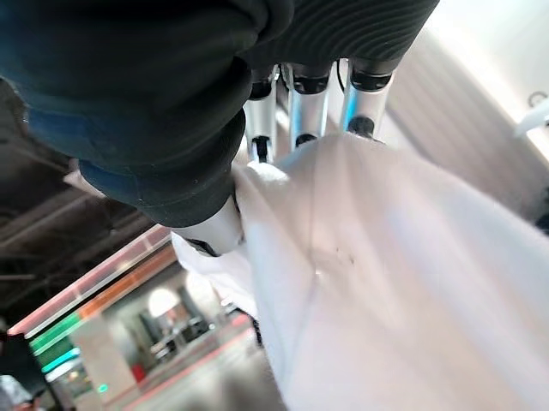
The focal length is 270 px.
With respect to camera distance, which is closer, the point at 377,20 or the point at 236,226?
the point at 377,20

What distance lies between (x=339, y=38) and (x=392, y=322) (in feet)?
0.270

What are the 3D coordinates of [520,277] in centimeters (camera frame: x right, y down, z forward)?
(7.2, 1.6, 7.5)

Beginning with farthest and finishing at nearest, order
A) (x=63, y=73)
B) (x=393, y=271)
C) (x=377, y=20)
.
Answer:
(x=393, y=271) → (x=377, y=20) → (x=63, y=73)

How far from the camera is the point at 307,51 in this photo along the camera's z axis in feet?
0.257

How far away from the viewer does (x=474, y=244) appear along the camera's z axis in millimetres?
80

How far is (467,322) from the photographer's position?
0.268ft

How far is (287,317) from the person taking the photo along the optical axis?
8.0cm

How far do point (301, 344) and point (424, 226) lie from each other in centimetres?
5.3

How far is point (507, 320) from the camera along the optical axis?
77 mm

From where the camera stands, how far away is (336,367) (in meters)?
0.077

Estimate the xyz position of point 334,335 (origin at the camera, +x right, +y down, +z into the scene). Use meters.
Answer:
(0.021, 0.034, 0.079)

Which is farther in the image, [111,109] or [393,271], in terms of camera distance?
[393,271]

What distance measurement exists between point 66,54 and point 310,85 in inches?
3.70

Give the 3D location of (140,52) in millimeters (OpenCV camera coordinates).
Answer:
(-20, -27, 43)

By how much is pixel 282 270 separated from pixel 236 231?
22 mm

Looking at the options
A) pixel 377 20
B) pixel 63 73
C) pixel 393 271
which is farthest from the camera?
pixel 393 271

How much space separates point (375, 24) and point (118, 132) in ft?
0.216

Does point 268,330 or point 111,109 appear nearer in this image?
point 111,109

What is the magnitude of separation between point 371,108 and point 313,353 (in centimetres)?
10.0

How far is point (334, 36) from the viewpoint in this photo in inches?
2.82

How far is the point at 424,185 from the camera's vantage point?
8.5cm

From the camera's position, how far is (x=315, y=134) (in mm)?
143
